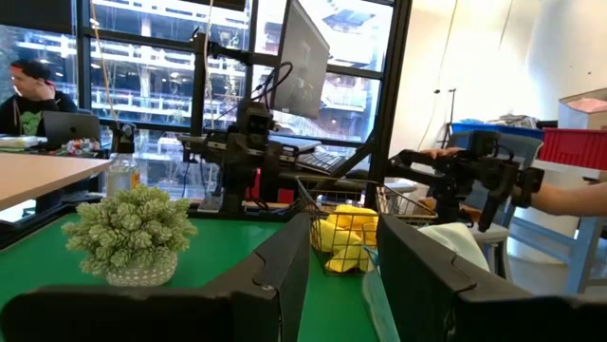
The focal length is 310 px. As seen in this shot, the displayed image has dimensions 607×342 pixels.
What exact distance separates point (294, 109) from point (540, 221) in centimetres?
257.1

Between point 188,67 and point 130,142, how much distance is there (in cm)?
305.8

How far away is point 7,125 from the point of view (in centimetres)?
228.2

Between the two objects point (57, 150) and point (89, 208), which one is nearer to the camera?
point (89, 208)

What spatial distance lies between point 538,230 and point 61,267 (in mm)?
3099

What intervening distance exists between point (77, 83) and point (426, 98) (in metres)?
3.574

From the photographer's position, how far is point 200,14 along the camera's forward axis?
126.55 inches

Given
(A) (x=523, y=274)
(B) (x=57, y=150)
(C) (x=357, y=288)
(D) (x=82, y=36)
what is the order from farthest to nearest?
(D) (x=82, y=36), (A) (x=523, y=274), (B) (x=57, y=150), (C) (x=357, y=288)

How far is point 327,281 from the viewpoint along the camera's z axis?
0.518m

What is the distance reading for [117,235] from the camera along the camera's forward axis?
1.222 ft

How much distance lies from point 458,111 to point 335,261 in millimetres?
3276

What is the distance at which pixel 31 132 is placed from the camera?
2.244m

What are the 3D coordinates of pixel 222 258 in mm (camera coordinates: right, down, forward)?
(-151, 153, 552)

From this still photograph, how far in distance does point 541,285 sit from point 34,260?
293.7 centimetres

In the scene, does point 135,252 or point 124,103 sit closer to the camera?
point 135,252

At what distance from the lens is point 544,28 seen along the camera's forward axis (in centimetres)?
302.3

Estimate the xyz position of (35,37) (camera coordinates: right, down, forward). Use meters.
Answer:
(-2.577, -1.298, 2.895)

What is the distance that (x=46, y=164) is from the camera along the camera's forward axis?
102.3 cm

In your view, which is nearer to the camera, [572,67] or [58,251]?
[58,251]

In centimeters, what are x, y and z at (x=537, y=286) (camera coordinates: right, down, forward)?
(172.8, 83.9, 226.9)

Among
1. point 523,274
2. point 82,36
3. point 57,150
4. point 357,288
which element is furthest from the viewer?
point 82,36

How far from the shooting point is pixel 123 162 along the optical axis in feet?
1.843

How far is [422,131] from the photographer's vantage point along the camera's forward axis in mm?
3326
